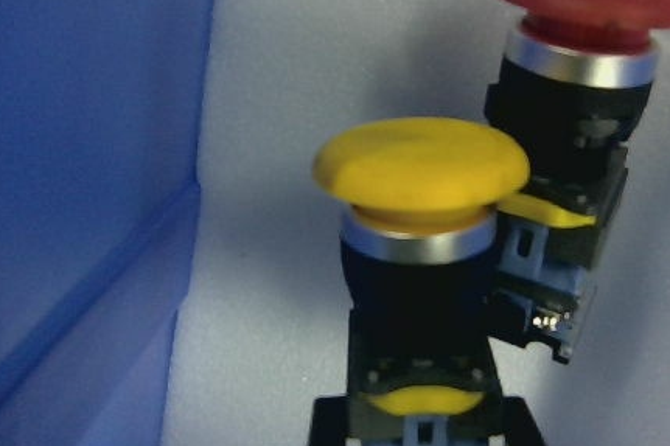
Prompt: Based on this photo, what's the distance between the yellow-capped push-button near <422, 173> and the red-capped button near <588, 5>?
Response: Around 4.5 centimeters.

Prompt: In this picture, how far from the camera is the yellow-capped push-button near <422, 173>?
Response: Around 12.5 centimeters.

